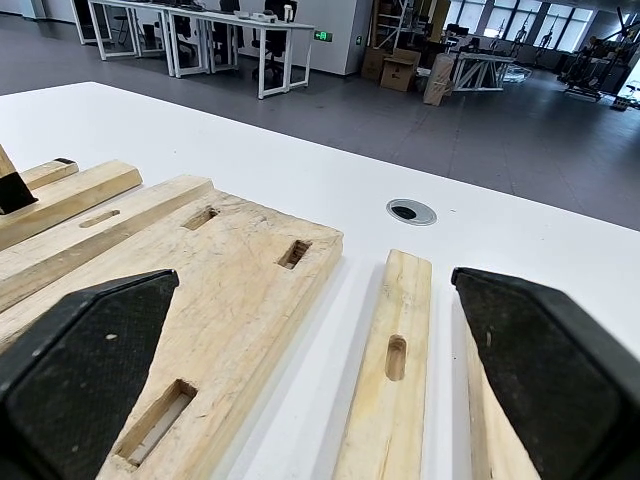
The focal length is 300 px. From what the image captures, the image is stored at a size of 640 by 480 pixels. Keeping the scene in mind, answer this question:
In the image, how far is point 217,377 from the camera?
0.493 ft

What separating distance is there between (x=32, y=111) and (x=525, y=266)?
0.698 m

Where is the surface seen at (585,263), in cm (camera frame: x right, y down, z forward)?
(28.3, 0.6, 32.0)

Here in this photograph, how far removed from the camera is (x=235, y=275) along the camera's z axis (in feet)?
0.676

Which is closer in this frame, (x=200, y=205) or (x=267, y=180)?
(x=200, y=205)

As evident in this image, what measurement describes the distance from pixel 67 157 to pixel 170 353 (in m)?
0.341

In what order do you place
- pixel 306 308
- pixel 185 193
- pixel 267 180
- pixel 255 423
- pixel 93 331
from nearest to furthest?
1. pixel 93 331
2. pixel 255 423
3. pixel 306 308
4. pixel 185 193
5. pixel 267 180

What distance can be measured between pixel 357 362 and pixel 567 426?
0.151m

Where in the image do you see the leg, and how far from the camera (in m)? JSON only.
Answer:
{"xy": [385, 430], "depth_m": 0.147}

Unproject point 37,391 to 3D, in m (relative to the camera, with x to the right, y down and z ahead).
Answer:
(-0.046, 0.022, 0.049)

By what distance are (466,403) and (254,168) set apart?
0.341 metres

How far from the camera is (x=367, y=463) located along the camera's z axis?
0.135 metres

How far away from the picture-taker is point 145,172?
1.156ft

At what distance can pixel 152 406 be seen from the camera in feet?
0.451

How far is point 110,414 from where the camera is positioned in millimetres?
65

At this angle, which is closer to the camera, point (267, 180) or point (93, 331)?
point (93, 331)

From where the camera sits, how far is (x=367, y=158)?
46.5cm

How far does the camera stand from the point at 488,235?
13.37 inches
